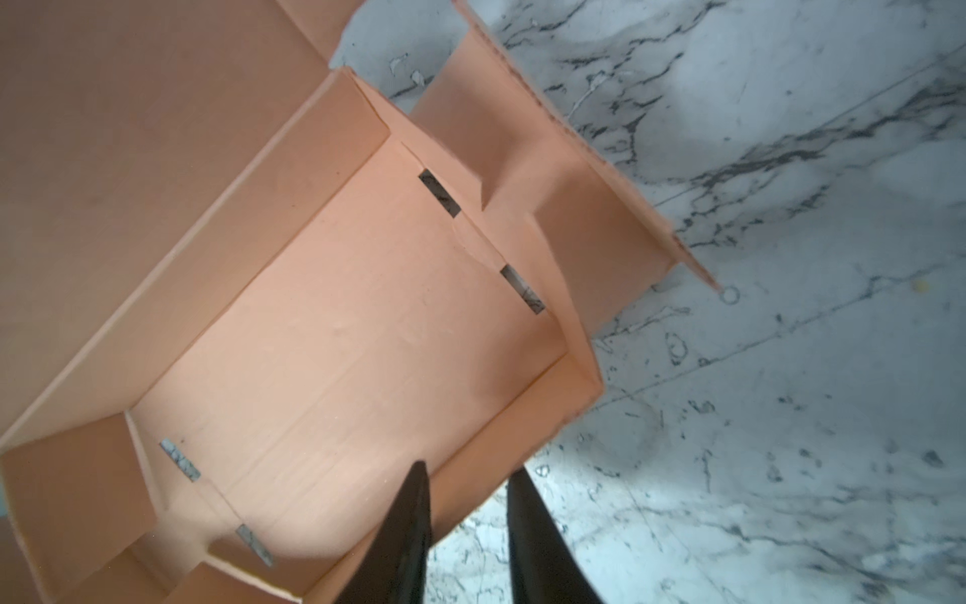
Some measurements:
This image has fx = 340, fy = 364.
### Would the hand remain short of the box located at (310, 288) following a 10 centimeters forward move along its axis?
no

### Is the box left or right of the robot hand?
left

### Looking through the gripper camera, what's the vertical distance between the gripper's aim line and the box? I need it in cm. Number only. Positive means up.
2.7

